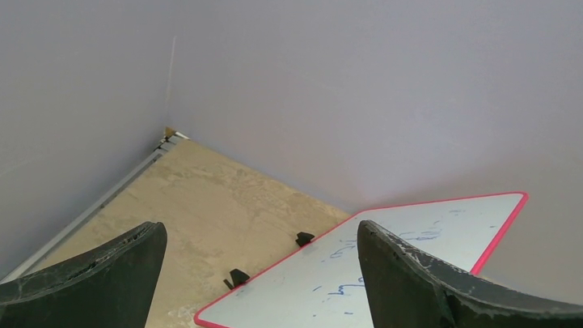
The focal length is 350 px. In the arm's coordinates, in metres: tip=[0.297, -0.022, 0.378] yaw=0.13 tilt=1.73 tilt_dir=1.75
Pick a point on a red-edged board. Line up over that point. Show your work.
Red-edged board: pixel (343, 313)
Where the gripper would land: below the image
Error right in the image: about 0.125 m
Error up in the image: about 0.073 m
Image right, in the arm's axes = (cos(yaw), sin(yaw)) = (cos(0.13), sin(0.13)) = (0.992, 0.130)
Image up, in the arm's axes = (-sin(yaw), cos(yaw)) = (-0.130, 0.992)
Move = error right * image right + error up * image up = 0.125 * (0.992, 0.130) + 0.073 * (-0.130, 0.992) = (0.115, 0.089) m
New position = tip + move = (0.297, -0.022) + (0.115, 0.089) = (0.412, 0.067) m
Distance to move = sqrt(0.115^2 + 0.089^2) = 0.145 m
Lined up before the move (within 0.02 m)? 0.145 >= 0.02, so no
